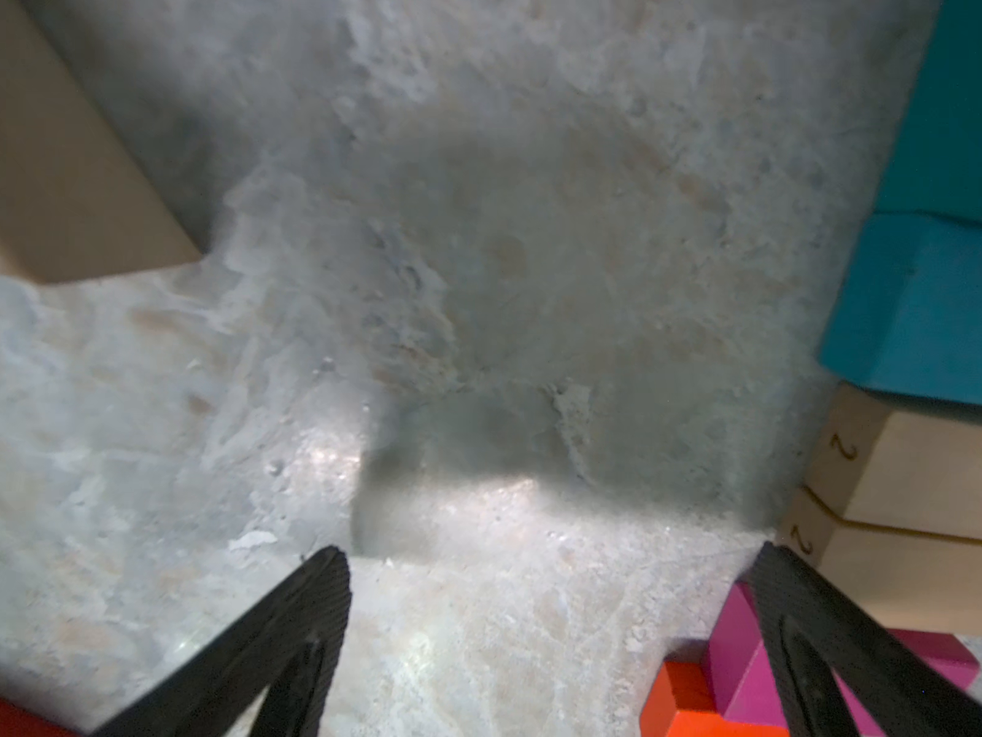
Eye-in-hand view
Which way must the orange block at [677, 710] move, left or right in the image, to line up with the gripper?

left

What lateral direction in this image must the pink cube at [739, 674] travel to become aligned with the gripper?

left

